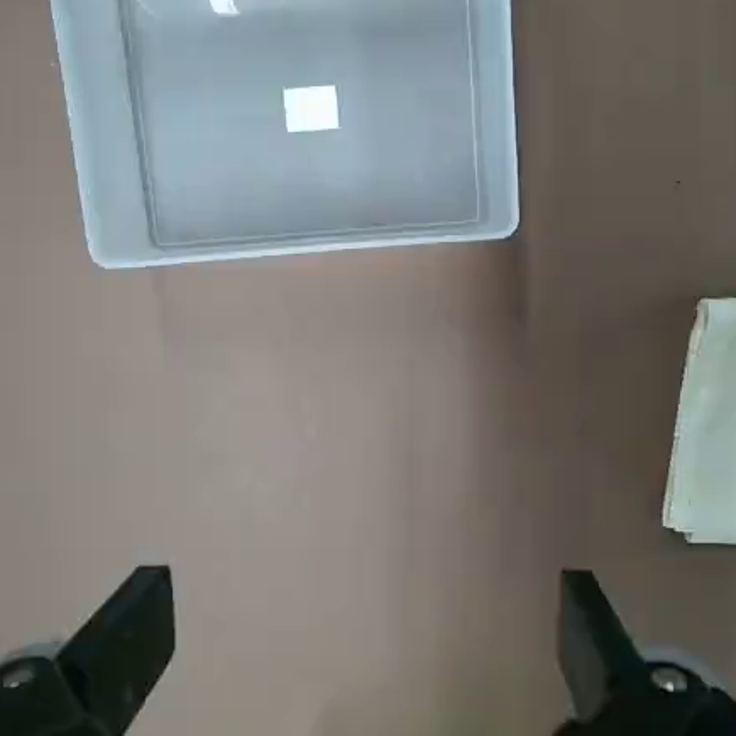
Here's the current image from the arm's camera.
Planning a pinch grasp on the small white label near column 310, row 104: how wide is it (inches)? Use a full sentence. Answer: The small white label near column 310, row 104 is roughly 1.8 in across.
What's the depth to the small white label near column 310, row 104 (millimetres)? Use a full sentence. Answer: Looking through the camera, the small white label near column 310, row 104 is about 568 mm away.
